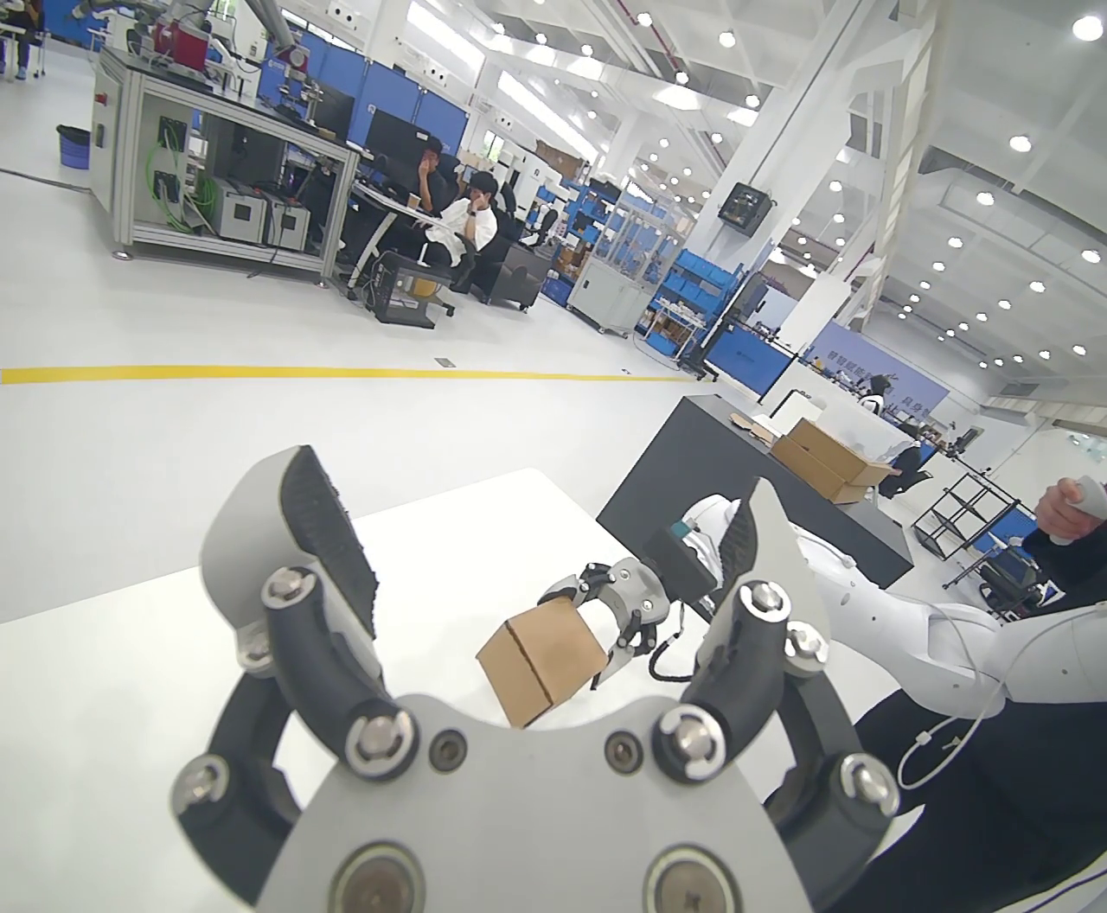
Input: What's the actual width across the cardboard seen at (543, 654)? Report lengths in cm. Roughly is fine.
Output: 10 centimeters
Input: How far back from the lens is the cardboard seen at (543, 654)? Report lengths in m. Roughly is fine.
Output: 0.36 meters
